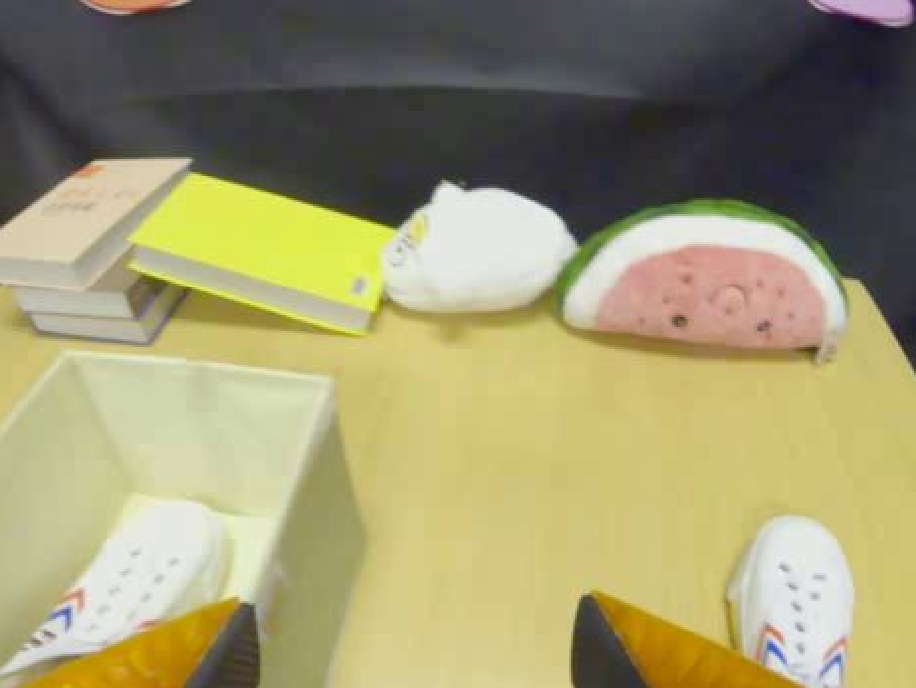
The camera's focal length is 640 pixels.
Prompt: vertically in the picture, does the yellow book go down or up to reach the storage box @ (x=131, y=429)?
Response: Down

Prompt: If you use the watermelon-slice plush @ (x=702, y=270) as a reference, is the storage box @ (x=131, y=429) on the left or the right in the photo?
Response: Left

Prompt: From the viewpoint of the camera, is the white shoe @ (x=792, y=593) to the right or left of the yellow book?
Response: Right

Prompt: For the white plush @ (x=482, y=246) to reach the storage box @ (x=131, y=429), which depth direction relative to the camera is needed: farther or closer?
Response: Closer

